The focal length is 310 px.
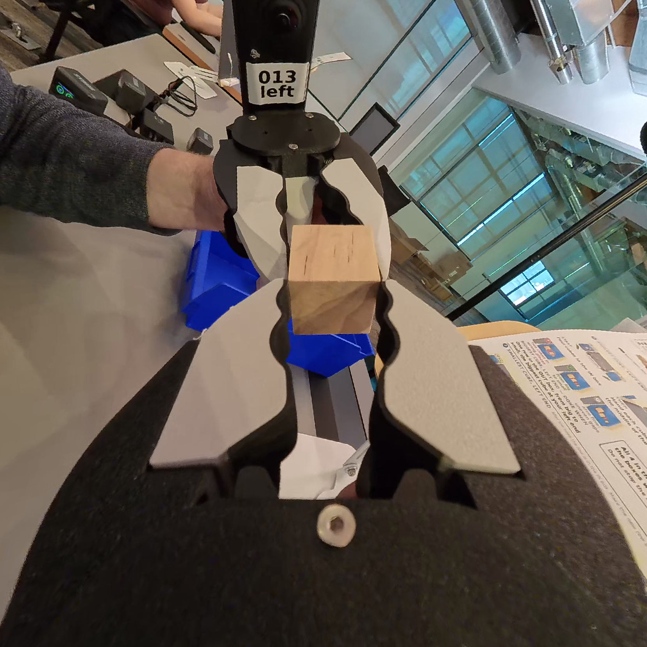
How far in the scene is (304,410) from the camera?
1.602ft

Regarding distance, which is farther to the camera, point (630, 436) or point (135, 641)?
point (630, 436)

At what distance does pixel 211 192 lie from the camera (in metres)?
0.282

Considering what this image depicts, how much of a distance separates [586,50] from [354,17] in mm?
2745

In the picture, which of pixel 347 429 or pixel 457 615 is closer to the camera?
pixel 457 615

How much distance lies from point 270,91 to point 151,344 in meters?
0.300

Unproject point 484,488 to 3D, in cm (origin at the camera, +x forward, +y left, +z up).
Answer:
(5.9, -3.0, -3.0)

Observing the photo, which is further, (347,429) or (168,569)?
(347,429)

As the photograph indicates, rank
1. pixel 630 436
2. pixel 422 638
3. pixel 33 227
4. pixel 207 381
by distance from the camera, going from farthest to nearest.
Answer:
1. pixel 33 227
2. pixel 630 436
3. pixel 207 381
4. pixel 422 638

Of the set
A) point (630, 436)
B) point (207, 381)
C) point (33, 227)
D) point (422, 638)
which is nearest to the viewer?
point (422, 638)

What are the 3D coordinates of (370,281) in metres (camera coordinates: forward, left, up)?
(0.130, -0.020, 0.018)

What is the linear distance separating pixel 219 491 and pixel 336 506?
0.027 metres

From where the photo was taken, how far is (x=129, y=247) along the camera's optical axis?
44.3cm

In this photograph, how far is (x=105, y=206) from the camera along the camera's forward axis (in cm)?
30.9

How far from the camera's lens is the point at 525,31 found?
3.825 m

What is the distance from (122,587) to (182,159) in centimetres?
32.5

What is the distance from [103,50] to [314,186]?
3.634ft

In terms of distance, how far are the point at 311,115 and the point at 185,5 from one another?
6.880ft

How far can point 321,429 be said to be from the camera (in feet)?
1.608

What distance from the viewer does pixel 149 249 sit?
466 mm

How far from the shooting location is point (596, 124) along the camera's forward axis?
8.948 ft

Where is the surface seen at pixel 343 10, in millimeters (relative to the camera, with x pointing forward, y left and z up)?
(3804, -257, 3992)

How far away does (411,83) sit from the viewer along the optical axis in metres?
4.477
